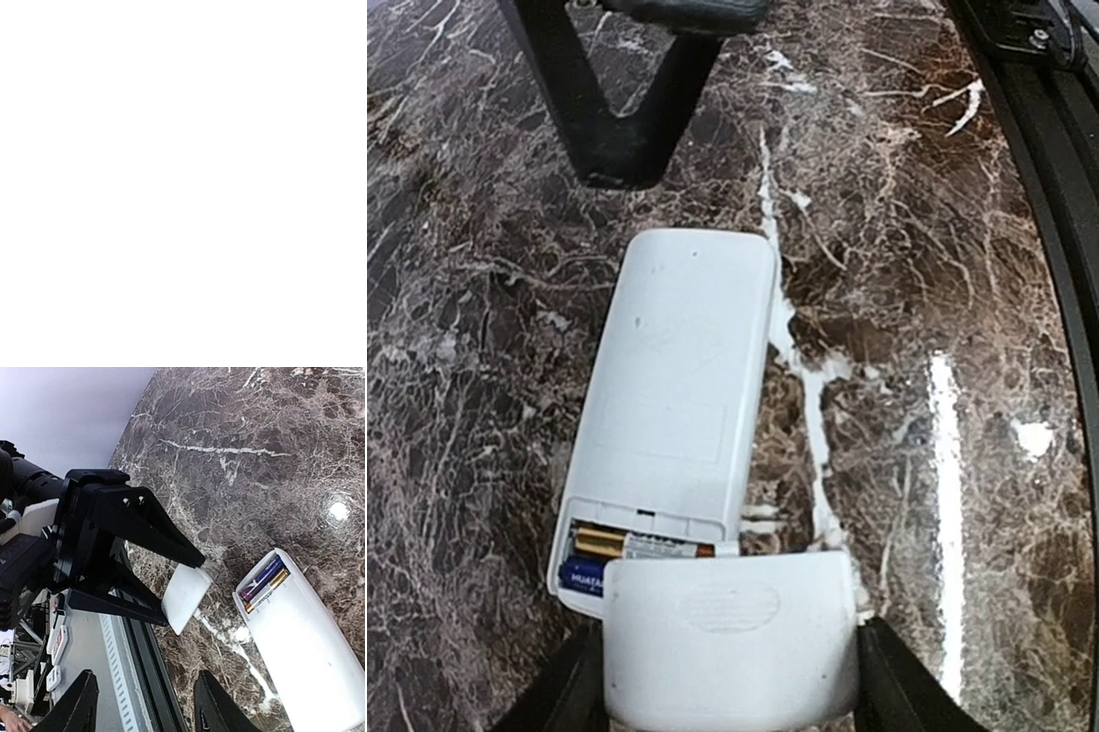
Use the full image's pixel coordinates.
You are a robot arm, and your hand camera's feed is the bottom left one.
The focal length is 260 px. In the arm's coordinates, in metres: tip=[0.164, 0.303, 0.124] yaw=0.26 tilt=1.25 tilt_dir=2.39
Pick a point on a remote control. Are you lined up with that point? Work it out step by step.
Remote control: at (313, 652)
Where the gripper would land, going straight down: (277, 670)
Offset right in the image ≈ 0.027 m
Offset up in the image ≈ 0.006 m
Image right, in the arm's axes = (cos(yaw), sin(yaw)) = (cos(0.26), sin(0.26)) = (0.966, 0.257)
Image up, in the arm's axes = (-sin(yaw), cos(yaw)) = (-0.257, 0.966)
Move = offset right * image right + offset up * image up = 0.027 * (0.966, 0.257) + 0.006 * (-0.257, 0.966) = (0.025, 0.013) m
New position = tip + move = (0.164, 0.303) + (0.025, 0.013) = (0.189, 0.316) m
Length of the move = sqrt(0.025^2 + 0.013^2) = 0.028 m
Lined up (within 0.02 m)? 0.028 >= 0.02, so no
